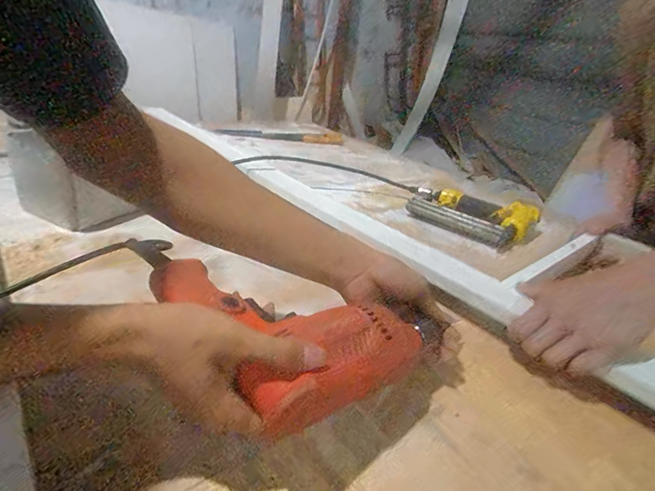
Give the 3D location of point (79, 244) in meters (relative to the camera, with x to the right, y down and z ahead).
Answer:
(-0.354, -0.001, 0.553)

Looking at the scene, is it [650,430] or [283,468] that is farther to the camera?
[650,430]

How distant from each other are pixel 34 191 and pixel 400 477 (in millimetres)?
614

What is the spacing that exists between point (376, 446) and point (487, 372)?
170 millimetres

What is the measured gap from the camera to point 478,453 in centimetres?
32.8

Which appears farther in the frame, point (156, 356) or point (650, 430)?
point (650, 430)

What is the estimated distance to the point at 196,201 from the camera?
342mm

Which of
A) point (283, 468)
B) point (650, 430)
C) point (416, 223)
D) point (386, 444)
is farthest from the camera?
point (416, 223)

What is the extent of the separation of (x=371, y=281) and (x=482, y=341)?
0.631 feet

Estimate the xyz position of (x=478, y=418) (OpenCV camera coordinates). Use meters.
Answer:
(0.141, 0.161, 0.362)

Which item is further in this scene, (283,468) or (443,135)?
(443,135)

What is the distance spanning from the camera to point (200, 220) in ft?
1.129

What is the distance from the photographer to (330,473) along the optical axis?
0.966ft

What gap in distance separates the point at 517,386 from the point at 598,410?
0.074 meters

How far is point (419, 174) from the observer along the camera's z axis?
1.246 m

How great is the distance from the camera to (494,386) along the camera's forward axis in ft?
1.322

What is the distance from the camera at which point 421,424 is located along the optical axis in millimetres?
347

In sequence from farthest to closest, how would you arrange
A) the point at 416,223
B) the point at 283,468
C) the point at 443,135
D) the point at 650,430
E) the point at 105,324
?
the point at 443,135 > the point at 416,223 > the point at 650,430 > the point at 283,468 > the point at 105,324

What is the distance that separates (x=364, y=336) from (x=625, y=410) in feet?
0.940

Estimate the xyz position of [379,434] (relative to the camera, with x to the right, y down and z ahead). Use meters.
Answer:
(0.044, 0.162, 0.331)

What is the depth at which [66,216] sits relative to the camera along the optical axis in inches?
22.56

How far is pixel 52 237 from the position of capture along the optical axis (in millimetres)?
562

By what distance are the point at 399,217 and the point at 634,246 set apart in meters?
0.424
